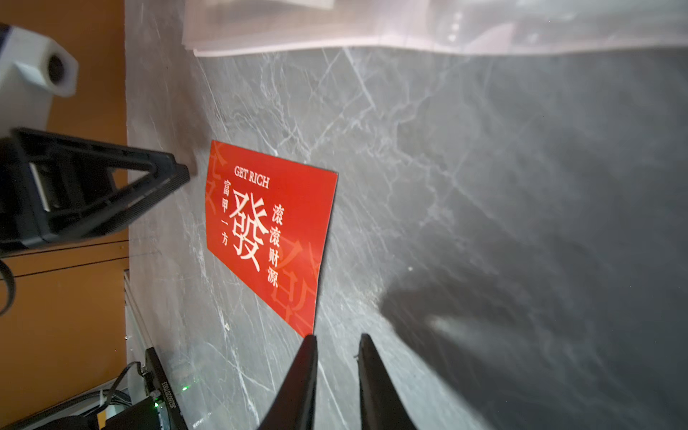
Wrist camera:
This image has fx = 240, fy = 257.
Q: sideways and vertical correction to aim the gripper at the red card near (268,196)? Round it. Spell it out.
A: Two inches to the left and one inch up.
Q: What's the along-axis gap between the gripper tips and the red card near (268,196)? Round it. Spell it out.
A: Three inches.
